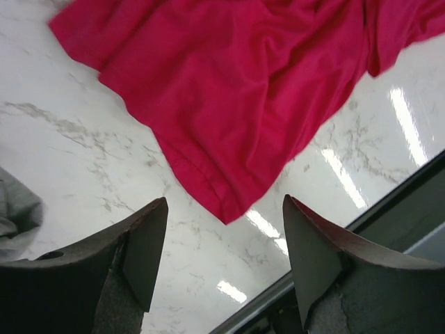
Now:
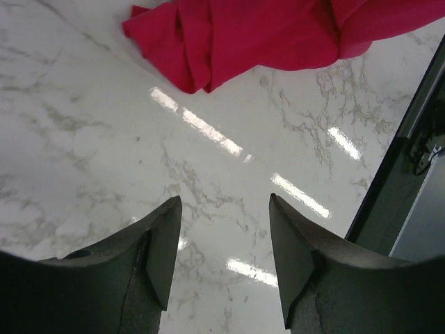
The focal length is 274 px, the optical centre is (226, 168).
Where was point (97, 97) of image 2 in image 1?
out of view
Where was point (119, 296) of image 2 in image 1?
on the gripper
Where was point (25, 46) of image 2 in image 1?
out of view
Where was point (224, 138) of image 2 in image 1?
out of view
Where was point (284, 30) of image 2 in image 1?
out of view
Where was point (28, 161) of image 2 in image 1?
out of view
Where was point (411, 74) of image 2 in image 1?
out of view
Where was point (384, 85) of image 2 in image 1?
out of view
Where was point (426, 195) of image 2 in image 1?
out of view
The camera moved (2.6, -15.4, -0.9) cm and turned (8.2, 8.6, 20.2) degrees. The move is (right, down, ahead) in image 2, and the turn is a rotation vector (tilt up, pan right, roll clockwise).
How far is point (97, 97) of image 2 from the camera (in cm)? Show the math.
In image 1: out of view, so can't triangulate
Depth ≈ 23.9 cm
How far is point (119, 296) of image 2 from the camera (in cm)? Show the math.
In image 1: it moves with the camera, so can't triangulate
Depth ≈ 6.5 cm
